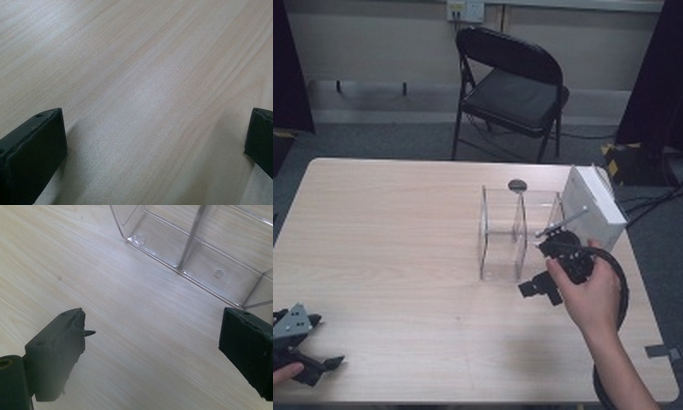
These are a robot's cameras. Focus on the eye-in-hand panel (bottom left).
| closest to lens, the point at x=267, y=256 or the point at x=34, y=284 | The point at x=267, y=256. |
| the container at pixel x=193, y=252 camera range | 216 mm. |
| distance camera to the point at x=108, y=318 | 222 mm. |
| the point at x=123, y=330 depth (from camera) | 218 mm. |
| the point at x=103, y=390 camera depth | 215 mm. |
